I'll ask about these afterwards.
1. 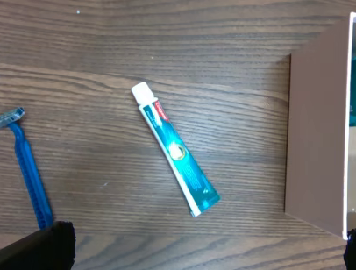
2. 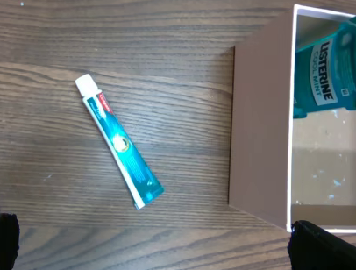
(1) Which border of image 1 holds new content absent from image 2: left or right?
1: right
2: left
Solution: 2
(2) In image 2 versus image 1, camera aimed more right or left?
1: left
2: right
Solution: 2
